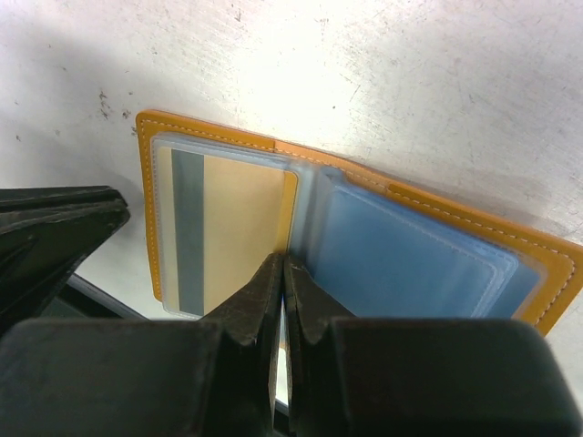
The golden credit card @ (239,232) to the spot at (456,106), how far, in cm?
9.0cm
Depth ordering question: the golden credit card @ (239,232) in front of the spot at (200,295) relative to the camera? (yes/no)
yes
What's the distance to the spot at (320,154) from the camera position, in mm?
125mm
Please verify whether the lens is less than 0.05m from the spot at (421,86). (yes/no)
no
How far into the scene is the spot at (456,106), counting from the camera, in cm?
10.5cm
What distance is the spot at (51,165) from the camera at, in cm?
17.7cm
